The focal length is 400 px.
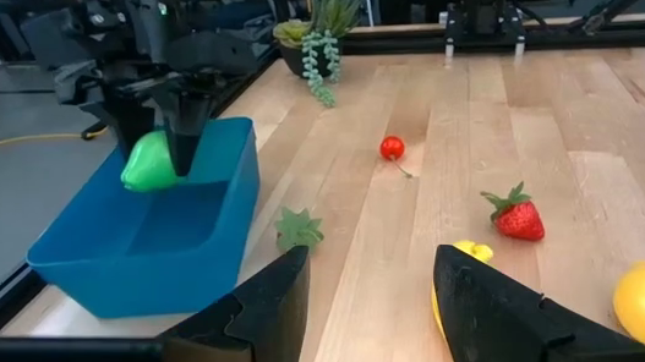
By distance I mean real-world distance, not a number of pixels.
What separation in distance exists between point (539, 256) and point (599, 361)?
27.0 cm

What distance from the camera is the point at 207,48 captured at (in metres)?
0.29

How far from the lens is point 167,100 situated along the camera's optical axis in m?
0.32

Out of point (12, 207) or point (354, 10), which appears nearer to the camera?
point (354, 10)

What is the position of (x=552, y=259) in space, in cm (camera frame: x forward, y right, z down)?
(27.7, 16.7, 5.7)

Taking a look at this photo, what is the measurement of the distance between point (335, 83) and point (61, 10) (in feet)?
1.26

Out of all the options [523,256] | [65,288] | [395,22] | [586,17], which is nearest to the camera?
[65,288]

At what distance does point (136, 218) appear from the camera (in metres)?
0.37

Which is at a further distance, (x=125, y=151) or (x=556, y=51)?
(x=556, y=51)

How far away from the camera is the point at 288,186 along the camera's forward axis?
39.9 centimetres

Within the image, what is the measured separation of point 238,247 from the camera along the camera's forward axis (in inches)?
11.94

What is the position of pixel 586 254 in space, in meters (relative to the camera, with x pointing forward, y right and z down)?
(0.277, 0.192, 0.054)

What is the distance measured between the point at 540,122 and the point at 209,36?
1.178 feet

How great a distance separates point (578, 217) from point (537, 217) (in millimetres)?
51

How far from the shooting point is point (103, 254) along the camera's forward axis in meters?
0.32

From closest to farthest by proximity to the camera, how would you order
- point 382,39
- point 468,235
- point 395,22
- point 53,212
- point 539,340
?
point 539,340 → point 468,235 → point 382,39 → point 395,22 → point 53,212

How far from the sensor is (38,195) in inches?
81.93

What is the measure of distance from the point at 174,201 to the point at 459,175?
0.921ft

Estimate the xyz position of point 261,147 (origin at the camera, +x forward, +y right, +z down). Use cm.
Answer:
(47.5, -7.2, -3.9)

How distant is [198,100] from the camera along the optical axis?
0.34 meters

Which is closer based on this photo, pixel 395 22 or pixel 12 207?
pixel 395 22

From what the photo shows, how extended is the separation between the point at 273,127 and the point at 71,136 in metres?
2.64

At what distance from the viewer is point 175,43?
299mm
